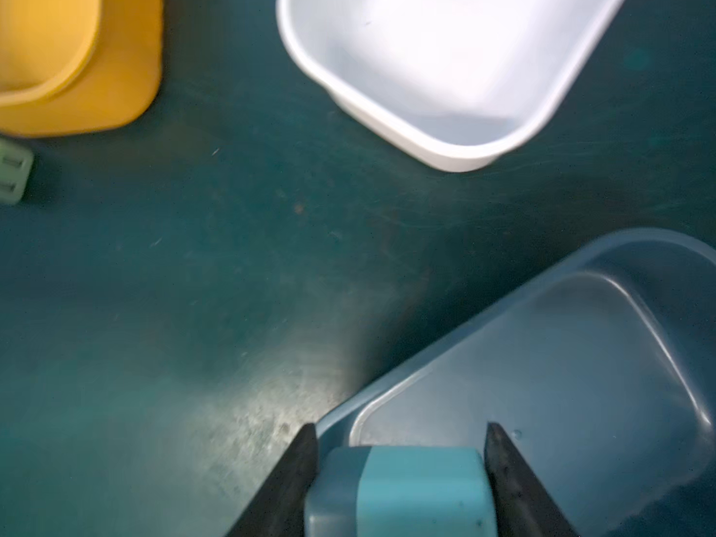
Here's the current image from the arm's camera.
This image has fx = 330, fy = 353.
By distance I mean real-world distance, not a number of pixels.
measured distance the spot at (543, 346) to the spot at (520, 242): 6.8cm.
range to the teal plug located at (423, 507): 7.2cm.
the blue box located at (640, 234)-the spot at (294, 465) closer to camera: The spot at (294, 465).
range to the spot at (543, 346): 21.0cm.
